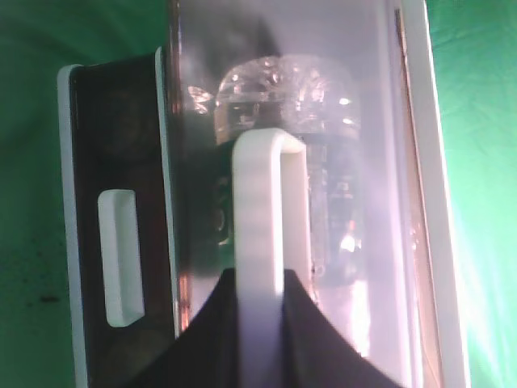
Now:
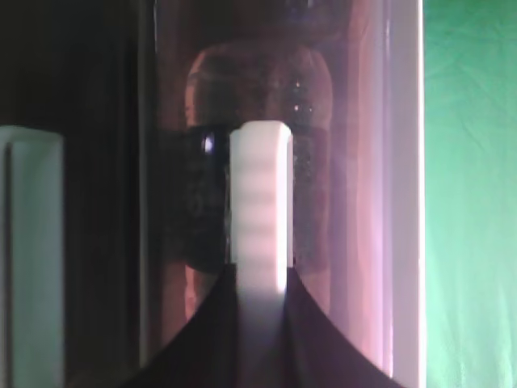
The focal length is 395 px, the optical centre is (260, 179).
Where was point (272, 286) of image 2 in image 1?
moved
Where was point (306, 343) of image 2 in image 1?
on the gripper
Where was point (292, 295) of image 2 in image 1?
on the gripper
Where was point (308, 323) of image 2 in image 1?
on the gripper
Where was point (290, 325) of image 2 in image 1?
on the gripper
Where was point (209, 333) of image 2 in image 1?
on the gripper
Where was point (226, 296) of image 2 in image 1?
on the gripper
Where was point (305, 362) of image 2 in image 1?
on the gripper
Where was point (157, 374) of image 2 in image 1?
on the gripper
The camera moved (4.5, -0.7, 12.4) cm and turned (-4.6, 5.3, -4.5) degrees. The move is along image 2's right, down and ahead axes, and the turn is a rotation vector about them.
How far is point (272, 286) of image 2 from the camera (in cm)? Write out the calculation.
Same point in image 1: it moved, so can't triangulate
Depth by eye ≈ 9.8 cm
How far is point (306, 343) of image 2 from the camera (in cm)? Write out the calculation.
Same point in image 1: it moves with the camera, so can't triangulate
Depth by eye ≈ 7.8 cm
